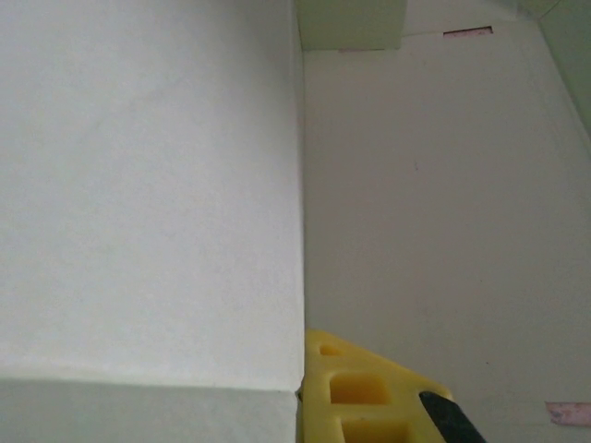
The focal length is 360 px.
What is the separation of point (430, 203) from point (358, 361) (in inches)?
2.62

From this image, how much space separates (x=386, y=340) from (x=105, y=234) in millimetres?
80

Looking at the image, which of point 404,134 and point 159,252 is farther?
point 404,134

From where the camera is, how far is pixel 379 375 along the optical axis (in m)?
0.069

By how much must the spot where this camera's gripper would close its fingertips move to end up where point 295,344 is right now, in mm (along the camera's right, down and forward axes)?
(-1, -9, -20)

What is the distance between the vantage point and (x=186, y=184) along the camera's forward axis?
0.067m

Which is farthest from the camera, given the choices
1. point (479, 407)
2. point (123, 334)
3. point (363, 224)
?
point (363, 224)

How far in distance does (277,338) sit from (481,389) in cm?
6.2

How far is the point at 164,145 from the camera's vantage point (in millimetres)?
66

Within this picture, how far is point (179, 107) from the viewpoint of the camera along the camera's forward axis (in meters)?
0.071

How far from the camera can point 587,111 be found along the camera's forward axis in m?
0.127

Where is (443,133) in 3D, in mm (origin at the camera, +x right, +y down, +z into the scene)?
(55, -32, 132)

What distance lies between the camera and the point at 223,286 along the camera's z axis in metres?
0.065

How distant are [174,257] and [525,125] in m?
0.131

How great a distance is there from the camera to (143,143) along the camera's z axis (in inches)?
2.49

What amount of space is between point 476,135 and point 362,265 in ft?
0.215

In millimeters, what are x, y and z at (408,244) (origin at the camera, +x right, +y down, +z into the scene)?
(36, 7, 115)

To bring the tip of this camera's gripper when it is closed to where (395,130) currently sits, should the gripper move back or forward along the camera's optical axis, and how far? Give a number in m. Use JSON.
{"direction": "forward", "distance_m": 0.041}

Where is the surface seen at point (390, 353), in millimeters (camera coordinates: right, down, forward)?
(27, 38, 102)

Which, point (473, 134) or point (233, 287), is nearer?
point (233, 287)

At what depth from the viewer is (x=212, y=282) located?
0.211 feet

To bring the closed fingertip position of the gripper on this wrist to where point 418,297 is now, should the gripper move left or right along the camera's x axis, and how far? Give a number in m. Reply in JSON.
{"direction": "right", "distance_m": 0.035}

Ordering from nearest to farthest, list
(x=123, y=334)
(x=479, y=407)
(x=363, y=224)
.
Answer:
(x=123, y=334) < (x=479, y=407) < (x=363, y=224)

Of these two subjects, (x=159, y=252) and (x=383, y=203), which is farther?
(x=383, y=203)

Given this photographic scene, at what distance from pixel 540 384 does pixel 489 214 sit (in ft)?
0.165

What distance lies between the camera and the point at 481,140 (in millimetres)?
128

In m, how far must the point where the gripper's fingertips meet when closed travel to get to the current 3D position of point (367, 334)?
0.023
